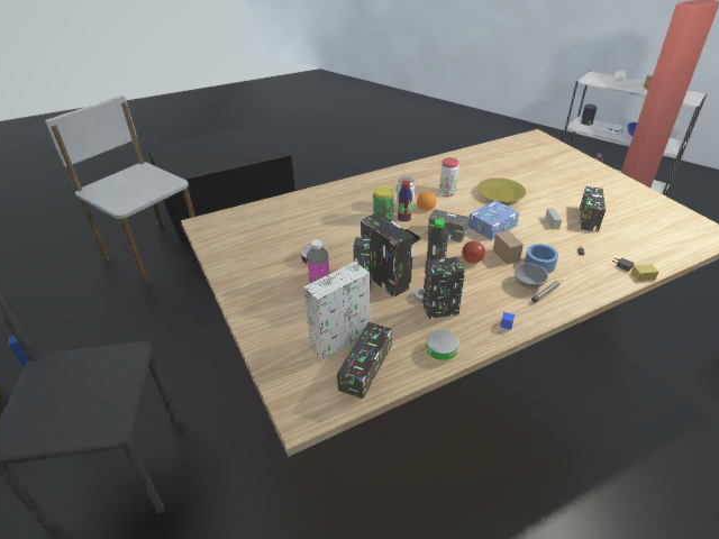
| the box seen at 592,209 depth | 1.74 m. |
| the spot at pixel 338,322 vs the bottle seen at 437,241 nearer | The spot at pixel 338,322. |
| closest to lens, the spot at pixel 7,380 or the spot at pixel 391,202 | The spot at pixel 391,202. |
